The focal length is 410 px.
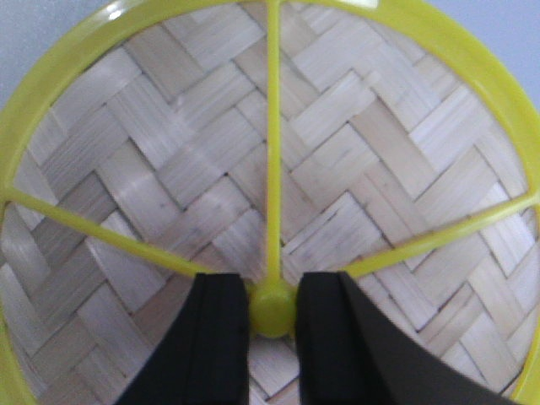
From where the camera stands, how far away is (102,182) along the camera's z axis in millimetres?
134

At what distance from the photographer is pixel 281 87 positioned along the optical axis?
5.30 inches

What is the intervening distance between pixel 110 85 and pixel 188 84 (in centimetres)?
2.6

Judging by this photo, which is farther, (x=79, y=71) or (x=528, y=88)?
(x=528, y=88)

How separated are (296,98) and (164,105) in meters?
0.043

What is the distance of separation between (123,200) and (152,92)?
3.6 centimetres

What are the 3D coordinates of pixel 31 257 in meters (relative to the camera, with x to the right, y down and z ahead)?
(-0.079, 0.022, 0.140)

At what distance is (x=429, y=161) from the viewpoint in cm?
13.7

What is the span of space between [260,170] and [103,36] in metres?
0.069

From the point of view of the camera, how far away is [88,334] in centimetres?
13.6

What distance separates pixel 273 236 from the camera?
12.6cm

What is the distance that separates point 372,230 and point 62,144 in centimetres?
10.5

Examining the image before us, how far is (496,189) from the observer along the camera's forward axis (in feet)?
0.464

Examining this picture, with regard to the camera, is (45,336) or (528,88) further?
(528,88)

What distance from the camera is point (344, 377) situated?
80 mm

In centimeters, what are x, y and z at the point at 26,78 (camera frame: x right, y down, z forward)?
(-8.1, -3.8, 14.0)

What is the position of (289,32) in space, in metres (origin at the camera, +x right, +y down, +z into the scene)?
(0.007, -0.053, 0.138)

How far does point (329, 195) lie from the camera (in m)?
0.130

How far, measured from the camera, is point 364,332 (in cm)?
8.4

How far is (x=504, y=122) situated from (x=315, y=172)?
70 mm

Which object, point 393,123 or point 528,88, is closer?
point 393,123
